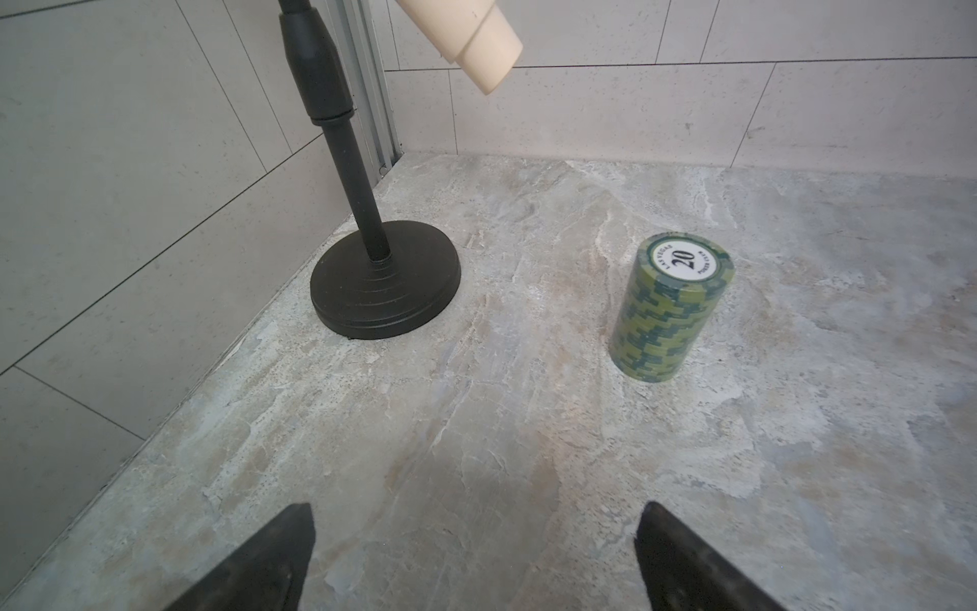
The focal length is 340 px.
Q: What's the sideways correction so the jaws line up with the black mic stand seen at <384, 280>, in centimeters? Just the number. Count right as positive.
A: -6.5
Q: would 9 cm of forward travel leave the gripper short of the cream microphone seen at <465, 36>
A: Yes.
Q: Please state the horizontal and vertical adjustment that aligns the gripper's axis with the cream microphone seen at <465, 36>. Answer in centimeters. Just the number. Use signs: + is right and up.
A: -0.4, 12.3
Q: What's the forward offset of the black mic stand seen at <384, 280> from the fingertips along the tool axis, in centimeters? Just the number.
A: 16.8
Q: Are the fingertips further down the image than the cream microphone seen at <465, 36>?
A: Yes.
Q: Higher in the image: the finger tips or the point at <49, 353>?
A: The point at <49, 353>.
